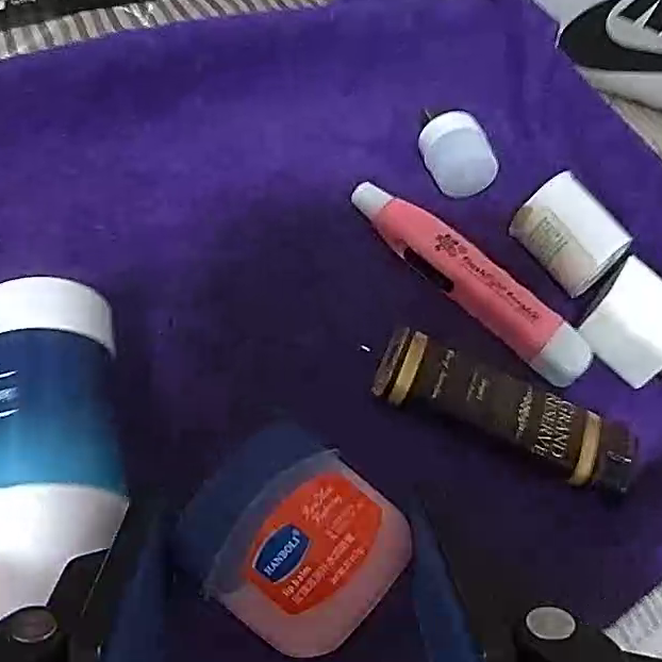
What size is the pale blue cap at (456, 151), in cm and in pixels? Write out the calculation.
Real span ~ 3.0 cm
Endpoints: (439, 115), (476, 195)
Apparent span = sqrt((476 - 439)**2 + (195 - 115)**2) = 88 px
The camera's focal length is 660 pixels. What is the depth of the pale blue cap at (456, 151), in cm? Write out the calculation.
Distance from the camera = focal length * real span / apparent span = 660 * 3.0 / 88 = 22.5 cm
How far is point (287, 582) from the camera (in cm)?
10.1
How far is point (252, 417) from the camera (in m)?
0.166
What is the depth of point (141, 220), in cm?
19.3
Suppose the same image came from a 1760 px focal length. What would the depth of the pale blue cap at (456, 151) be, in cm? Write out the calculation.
Distance from the camera = focal length * real span / apparent span = 1760 * 3.0 / 88 = 60.0 cm
